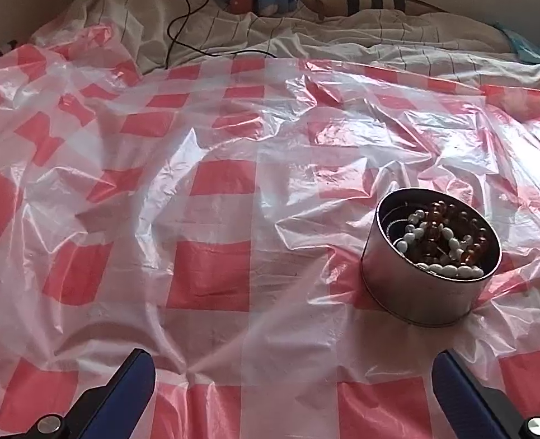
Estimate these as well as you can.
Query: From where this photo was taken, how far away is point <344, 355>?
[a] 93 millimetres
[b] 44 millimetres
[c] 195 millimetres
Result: c
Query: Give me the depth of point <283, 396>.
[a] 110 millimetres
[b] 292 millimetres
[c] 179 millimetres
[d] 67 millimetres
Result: c
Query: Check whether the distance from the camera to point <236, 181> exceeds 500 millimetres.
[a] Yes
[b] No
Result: b
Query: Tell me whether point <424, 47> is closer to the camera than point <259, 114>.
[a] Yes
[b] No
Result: b
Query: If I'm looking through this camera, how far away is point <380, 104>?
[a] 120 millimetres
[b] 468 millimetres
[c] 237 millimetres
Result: b
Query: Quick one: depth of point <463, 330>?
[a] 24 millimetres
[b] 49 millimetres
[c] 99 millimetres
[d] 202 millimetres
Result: d
